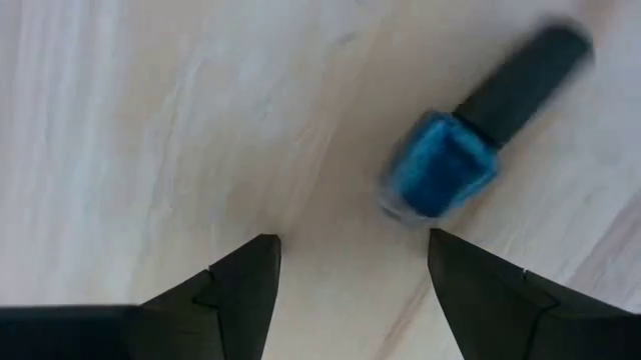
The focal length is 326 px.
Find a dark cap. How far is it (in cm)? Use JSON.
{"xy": [520, 84], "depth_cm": 8.7}
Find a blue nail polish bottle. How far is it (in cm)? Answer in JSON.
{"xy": [441, 178], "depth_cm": 9.1}
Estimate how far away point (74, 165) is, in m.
0.097
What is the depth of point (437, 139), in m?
0.088
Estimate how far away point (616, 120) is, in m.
0.090
